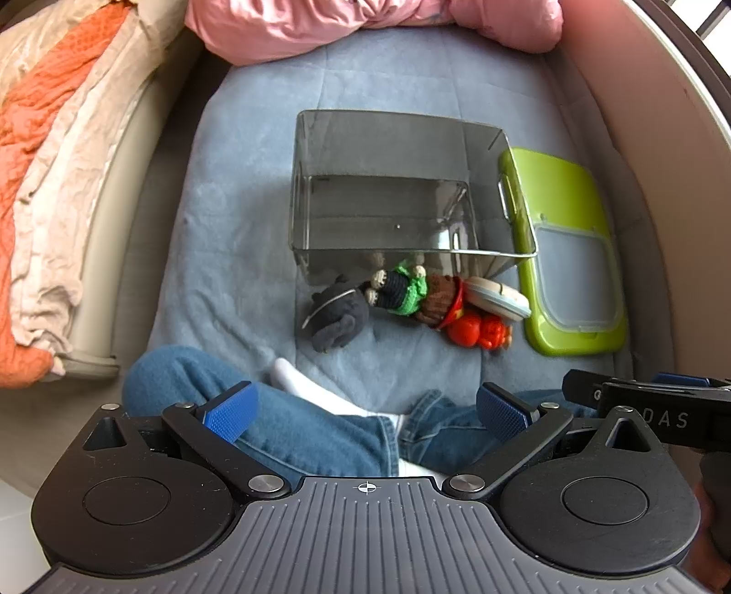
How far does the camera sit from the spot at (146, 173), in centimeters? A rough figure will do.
approximately 76 centimeters
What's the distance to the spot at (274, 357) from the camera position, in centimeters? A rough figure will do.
approximately 43 centimeters
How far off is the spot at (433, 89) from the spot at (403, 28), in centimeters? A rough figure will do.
approximately 24 centimeters
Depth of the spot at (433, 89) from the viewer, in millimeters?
approximately 577 millimeters
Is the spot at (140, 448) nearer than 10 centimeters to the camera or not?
yes
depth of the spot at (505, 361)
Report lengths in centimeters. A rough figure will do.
approximately 47 centimeters
